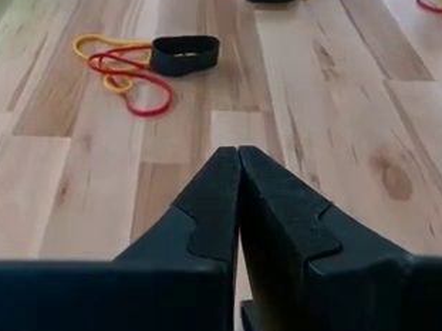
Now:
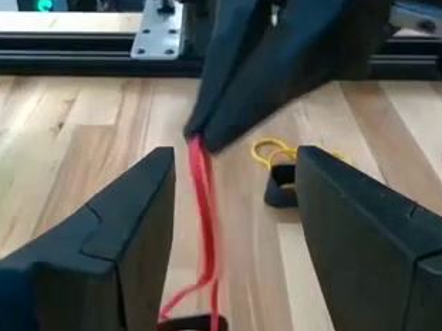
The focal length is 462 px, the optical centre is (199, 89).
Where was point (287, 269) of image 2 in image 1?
[259, 30]
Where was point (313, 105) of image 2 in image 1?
out of view
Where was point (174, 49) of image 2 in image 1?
out of view
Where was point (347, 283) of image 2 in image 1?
on the gripper
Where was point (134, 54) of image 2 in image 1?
out of view
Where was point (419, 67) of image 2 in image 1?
out of view
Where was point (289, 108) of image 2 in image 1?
out of view
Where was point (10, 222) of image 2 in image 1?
[56, 4]
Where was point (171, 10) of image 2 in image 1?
out of view
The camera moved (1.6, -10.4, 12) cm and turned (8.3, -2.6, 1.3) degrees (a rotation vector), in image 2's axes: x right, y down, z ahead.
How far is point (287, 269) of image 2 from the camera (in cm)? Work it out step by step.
Match in image 1: (259, 30)
Lens distortion: small
Without the rotation = (259, 30) rotated by (-8.3, 2.6, -1.3) degrees = (279, 95)
Parallax in y = 95 - 269 = -174 px
Pixels from centre = 95 - 89 = 6 px
Depth = (focal length × move down - pixels from centre × move ahead) / parallax = (462 × (-10.4) - 6 × 12) / (-174) = (-4804.8 - 72) / (-174) = -4876.8 / (-174) = 28.0 cm
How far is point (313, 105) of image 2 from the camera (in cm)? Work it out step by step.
Match in image 1: out of view, so can't triangulate
Depth by eye ≈ 44.4 cm
